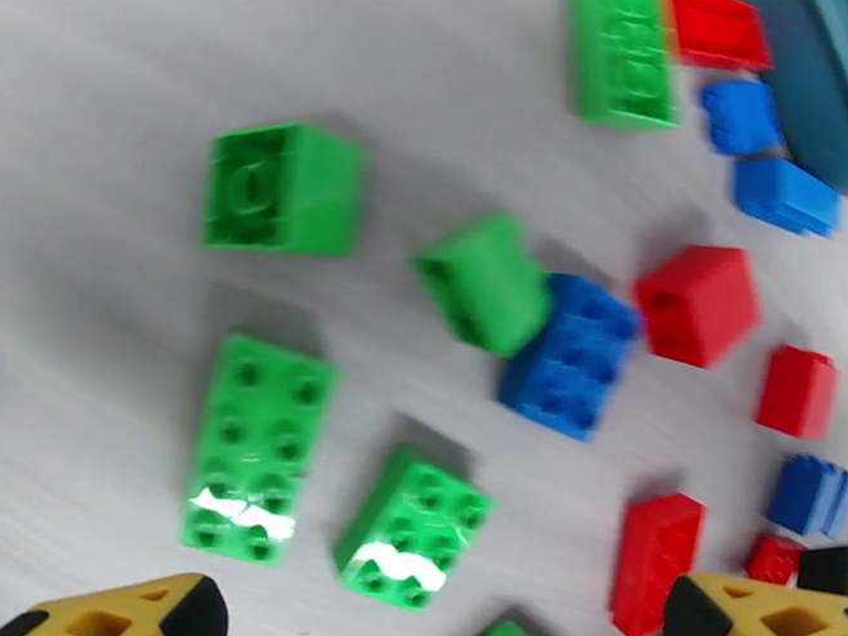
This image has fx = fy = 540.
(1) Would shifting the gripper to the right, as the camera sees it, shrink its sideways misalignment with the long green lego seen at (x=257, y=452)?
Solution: no
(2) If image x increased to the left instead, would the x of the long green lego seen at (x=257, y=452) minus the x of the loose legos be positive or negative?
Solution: positive
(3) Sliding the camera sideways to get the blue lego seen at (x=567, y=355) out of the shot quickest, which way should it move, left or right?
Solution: left
